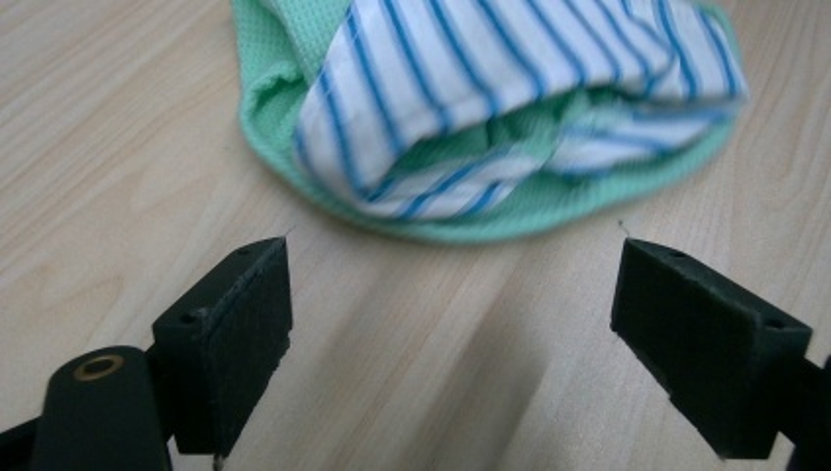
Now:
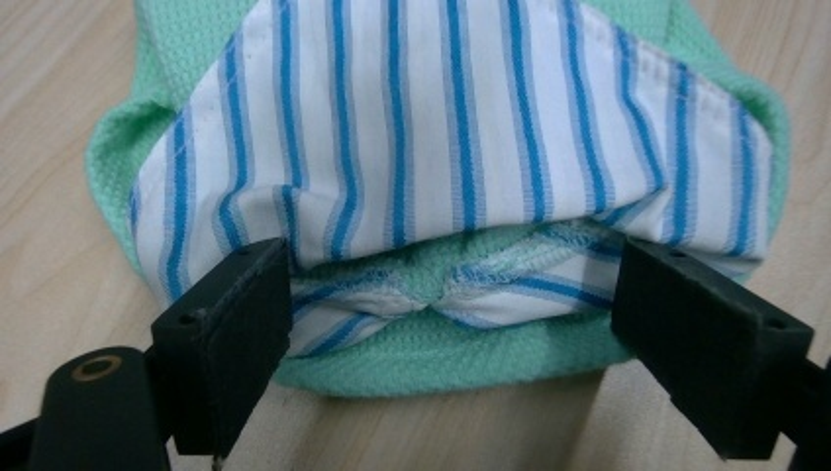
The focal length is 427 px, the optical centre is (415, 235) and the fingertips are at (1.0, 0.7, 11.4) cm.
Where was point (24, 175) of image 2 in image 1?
[146, 120]
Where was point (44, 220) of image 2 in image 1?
[160, 156]
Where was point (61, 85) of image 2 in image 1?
[179, 56]
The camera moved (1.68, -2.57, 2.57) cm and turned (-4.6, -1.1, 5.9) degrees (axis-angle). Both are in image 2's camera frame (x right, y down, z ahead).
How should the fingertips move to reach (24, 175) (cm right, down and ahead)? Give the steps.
Match in image 1: (146, 120)
Lens distortion: small
Corrected for the turn = (146, 120) rotated by (4.6, 1.1, -5.9) degrees = (139, 113)
Parallax in x = 139 - 24 = 115 px
Pixels from centre = 139 - 415 = -276 px
Depth = (focal length × move right - pixels from centre × move ahead) / parallax = (427 × 1.68 - (-276) × 2.57) / 115 = (717.36 - (-709.32)) / 115 = 1426.68 / 115 = 12.4 cm
Right of the camera ≈ -11.5 cm
Down from the camera ≈ -1.8 cm
Offset = (right, down, depth) - fingertips = (-11.5, -1.8, 12.4) - (1.0, 0.7, 11.4) = (-12.5, -2.5, 1.0) cm
Between the fingers? no
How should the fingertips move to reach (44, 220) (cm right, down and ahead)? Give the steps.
Match in image 1: (160, 156)
Lens distortion: small
Corrected for the turn = (160, 156) rotated by (4.6, 1.1, -5.9) degrees = (159, 148)
Parallax in x = 159 - 44 = 115 px
Pixels from centre = 159 - 415 = -256 px
Depth = (focal length × move right - pixels from centre × move ahead) / parallax = (427 × 1.68 - (-256) × 2.57) / 115 = (717.36 - (-657.92)) / 115 = 1375.28 / 115 = 12.0 cm
Right of the camera ≈ -10.6 cm
Down from the camera ≈ -0.4 cm
Offset = (right, down, depth) - fingertips = (-10.6, -0.4, 12.0) - (1.0, 0.7, 11.4) = (-11.6, -1.1, 0.6) cm
Between the fingers? no
